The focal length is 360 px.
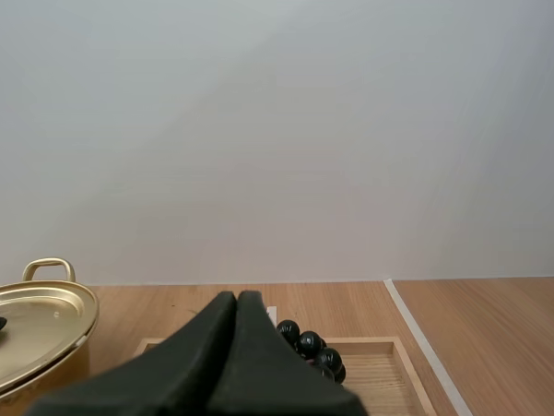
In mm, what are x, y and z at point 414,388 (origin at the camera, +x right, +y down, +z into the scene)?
(115, 151, 295)

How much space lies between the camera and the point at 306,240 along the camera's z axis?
1.613 feet

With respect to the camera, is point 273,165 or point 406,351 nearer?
point 406,351

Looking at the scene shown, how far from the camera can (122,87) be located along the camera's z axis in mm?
427

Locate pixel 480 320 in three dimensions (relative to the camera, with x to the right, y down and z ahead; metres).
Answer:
(0.240, 0.132, 0.415)

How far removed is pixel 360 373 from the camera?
1.089ft

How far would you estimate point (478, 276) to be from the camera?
19.98 inches

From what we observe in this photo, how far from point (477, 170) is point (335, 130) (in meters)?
0.195

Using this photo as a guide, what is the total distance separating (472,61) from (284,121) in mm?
233

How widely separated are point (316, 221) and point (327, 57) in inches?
8.09

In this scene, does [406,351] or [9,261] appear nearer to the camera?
[406,351]

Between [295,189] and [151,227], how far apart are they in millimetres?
202

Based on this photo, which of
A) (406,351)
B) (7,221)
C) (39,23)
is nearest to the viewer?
(406,351)

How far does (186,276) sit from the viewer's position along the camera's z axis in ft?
1.678

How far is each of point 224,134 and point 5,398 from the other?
0.323 meters

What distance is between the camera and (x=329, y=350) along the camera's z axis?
0.287 m

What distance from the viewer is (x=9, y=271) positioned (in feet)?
1.683

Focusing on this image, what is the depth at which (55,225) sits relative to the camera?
488mm

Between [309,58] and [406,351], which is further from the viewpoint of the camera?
[309,58]

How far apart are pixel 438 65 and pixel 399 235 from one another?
0.220 metres

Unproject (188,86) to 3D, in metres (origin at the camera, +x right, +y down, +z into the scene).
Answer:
(-0.106, -0.145, 0.426)

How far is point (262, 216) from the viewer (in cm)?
48.1

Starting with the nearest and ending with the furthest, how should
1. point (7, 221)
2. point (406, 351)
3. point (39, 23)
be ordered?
point (406, 351) < point (39, 23) < point (7, 221)
